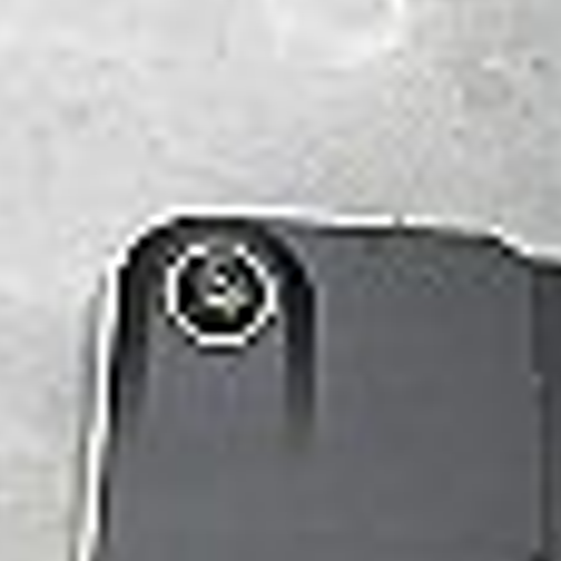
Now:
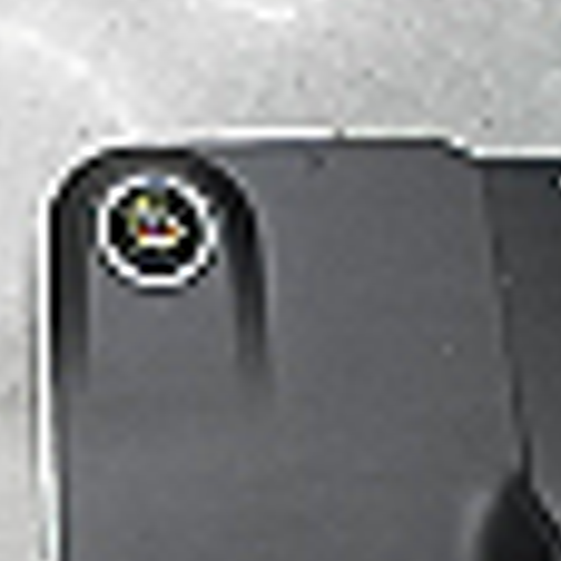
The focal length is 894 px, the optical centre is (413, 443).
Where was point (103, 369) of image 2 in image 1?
[156, 418]
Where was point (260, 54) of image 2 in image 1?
[326, 149]
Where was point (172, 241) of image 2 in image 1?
[233, 304]
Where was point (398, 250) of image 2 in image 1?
[445, 335]
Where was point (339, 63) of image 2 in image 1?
[399, 164]
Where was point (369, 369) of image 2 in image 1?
[407, 442]
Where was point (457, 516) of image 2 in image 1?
out of view
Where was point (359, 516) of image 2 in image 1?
out of view
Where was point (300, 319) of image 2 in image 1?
[346, 390]
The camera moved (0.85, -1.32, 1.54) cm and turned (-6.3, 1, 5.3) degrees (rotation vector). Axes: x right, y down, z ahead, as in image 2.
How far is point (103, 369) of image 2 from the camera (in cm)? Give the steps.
In image 1: (156, 418)
Lens distortion: small
Corrected for the turn = (156, 418) rotated by (6.3, -1, -5.3) degrees = (131, 344)
Disparity in x = 131 - 103 = 28 px
Pixels from centre = 131 - 413 = -282 px
Depth = (focal length * move right - pixels from centre * move ahead) / disparity = (894 * 0.85 - (-282) * 1.54) / 28 = (759.9 - (-434.28)) / 28 = 1194.18 / 28 = 42.6 cm
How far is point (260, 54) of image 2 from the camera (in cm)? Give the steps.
In image 1: (326, 149)
Lens distortion: small
Corrected for the turn = (326, 149) rotated by (6.3, -1, -5.3) degrees = (273, 46)
Disparity in x = 273 - 260 = 13 px
Pixels from centre = 273 - 413 = -140 px
Depth = (focal length * move right - pixels from centre * move ahead) / disparity = (894 * 0.85 - (-140) * 1.54) / 13 = (759.9 - (-215.6)) / 13 = 975.5 / 13 = 75.0 cm
